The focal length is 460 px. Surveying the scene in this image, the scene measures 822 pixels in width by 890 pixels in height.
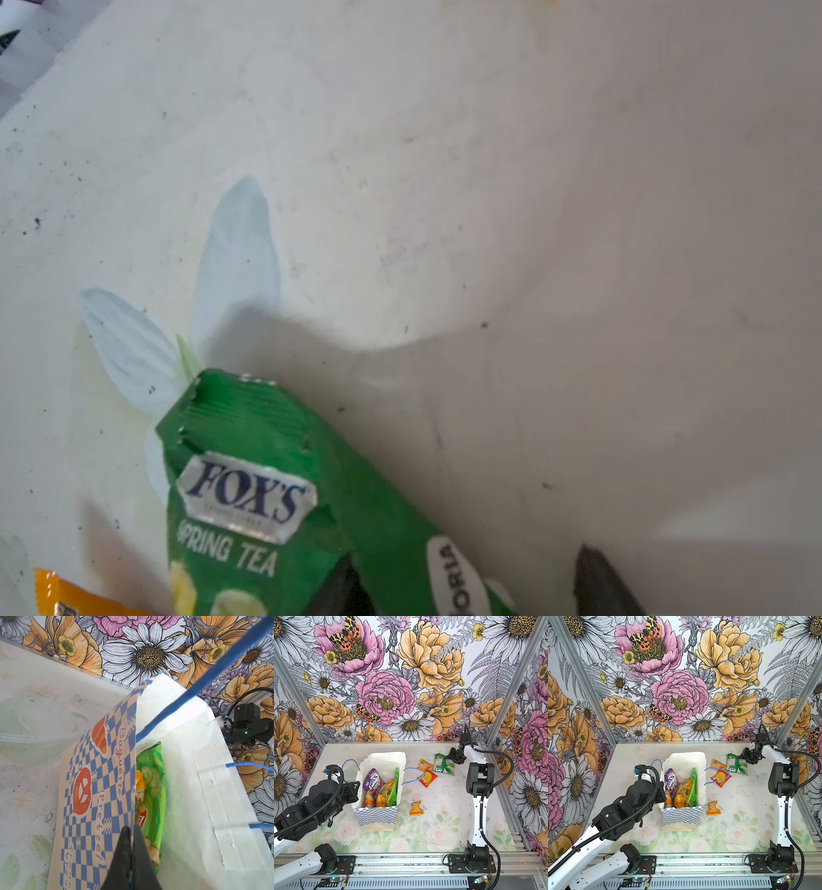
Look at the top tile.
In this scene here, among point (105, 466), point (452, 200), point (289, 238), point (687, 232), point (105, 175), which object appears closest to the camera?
point (687, 232)

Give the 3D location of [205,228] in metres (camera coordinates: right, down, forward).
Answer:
(-0.060, -0.022, 0.146)

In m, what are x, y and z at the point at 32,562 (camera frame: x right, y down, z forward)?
(-0.179, 0.115, 0.244)

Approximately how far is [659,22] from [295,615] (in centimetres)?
12.1

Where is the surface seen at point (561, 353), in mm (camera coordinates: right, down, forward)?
(31, 9, 90)

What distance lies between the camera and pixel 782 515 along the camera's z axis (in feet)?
0.235

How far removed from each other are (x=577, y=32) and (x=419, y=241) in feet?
0.165

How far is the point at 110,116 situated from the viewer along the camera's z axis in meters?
0.165

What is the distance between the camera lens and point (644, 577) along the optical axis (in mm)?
86

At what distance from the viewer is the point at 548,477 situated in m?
0.095

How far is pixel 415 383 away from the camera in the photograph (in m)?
0.111

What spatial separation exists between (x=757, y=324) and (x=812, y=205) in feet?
0.065

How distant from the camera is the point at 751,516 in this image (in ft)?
0.244

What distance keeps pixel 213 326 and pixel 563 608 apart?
4.78 inches

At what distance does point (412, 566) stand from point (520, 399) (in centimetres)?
3.7

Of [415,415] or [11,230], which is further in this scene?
[11,230]

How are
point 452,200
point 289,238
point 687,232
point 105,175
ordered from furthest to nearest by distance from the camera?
1. point 105,175
2. point 289,238
3. point 452,200
4. point 687,232

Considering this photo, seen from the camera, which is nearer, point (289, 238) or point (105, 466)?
point (289, 238)

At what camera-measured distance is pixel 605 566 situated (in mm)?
78

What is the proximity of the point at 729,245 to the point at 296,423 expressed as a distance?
9.5 centimetres

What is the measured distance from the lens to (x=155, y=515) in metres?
0.180

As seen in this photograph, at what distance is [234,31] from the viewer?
130 mm

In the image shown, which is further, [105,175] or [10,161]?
[10,161]
